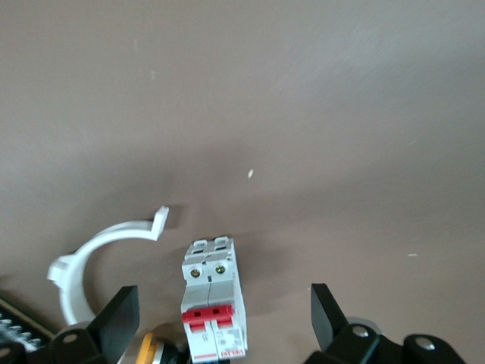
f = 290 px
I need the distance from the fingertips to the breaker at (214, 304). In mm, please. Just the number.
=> 30
